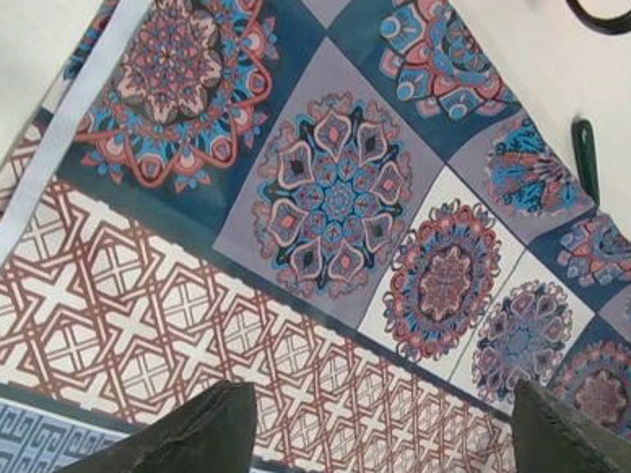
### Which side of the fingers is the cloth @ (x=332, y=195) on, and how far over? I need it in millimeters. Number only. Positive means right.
-27

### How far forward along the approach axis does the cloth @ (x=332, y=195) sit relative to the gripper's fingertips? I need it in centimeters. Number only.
18

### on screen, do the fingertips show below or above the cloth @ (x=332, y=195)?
below

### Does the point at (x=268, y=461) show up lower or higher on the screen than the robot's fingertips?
lower

